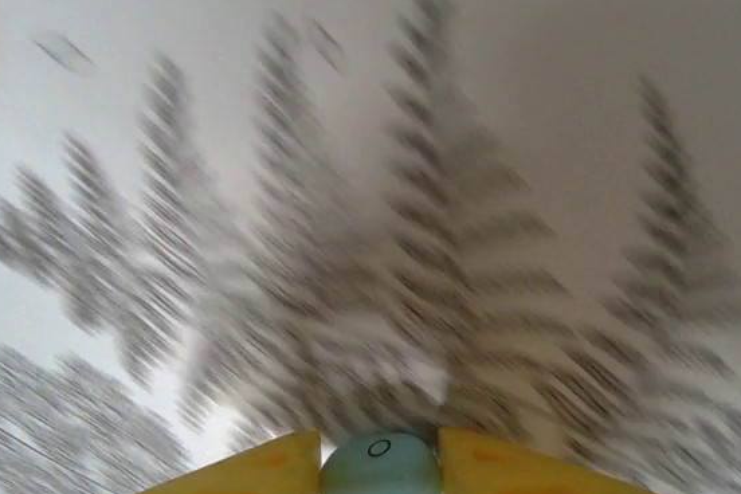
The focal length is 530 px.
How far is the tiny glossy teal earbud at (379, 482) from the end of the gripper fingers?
0.010 m
